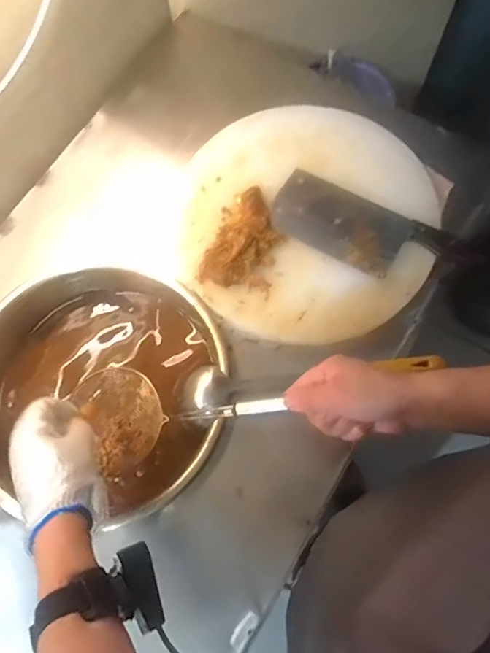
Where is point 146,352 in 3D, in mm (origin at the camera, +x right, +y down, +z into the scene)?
(-143, 37, 711)

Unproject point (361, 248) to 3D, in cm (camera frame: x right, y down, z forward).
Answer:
(15.7, -10.5, 66.2)

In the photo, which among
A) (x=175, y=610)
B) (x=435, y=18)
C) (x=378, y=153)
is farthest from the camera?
(x=435, y=18)

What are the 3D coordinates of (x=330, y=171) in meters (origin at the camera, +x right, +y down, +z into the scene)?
(0.123, -0.224, 0.708)

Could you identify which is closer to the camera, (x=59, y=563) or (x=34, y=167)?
(x=59, y=563)

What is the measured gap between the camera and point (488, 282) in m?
1.270

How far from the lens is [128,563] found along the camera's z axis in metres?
0.421

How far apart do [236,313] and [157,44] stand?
513 millimetres

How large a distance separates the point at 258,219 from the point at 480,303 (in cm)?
92.4

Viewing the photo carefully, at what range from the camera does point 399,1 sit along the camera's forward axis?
1.202 metres

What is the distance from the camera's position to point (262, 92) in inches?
31.05

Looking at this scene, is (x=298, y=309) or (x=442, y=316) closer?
(x=298, y=309)

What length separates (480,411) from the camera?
41.1cm

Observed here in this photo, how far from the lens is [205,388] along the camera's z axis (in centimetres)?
62.1

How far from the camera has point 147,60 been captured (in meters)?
0.821

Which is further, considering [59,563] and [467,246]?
[467,246]

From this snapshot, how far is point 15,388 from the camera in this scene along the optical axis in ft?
2.283

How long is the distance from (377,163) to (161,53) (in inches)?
16.33

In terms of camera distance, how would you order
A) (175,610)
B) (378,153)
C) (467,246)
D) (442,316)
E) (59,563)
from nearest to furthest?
(59,563)
(175,610)
(467,246)
(378,153)
(442,316)

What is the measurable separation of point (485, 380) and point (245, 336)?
1.042 feet

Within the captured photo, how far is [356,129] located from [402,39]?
0.752m

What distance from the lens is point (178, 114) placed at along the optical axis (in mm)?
808

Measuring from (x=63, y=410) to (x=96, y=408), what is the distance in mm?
124
